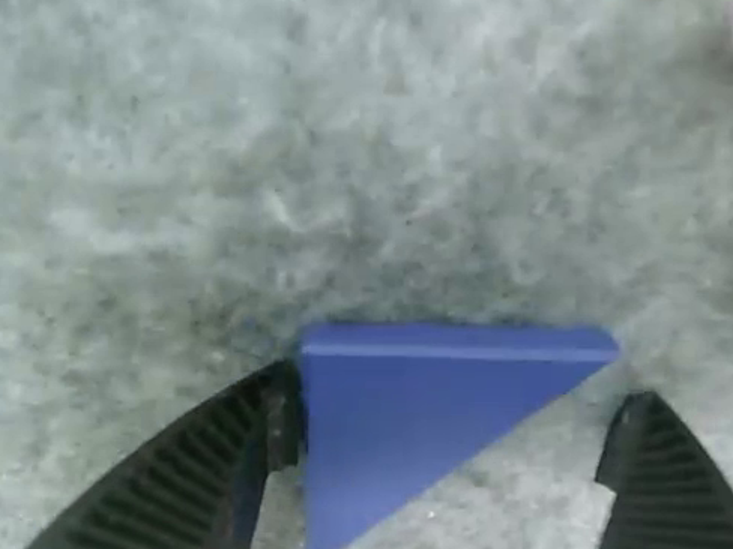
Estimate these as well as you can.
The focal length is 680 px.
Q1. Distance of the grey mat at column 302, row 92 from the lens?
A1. 0.11 metres

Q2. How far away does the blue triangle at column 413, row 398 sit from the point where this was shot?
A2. 0.12 metres

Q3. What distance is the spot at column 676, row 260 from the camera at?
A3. 0.12 metres

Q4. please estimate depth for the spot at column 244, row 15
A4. 0.11 metres

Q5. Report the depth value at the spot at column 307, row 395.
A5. 0.12 metres

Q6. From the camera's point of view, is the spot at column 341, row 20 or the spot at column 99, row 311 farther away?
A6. the spot at column 99, row 311

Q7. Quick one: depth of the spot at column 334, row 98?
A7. 0.11 metres

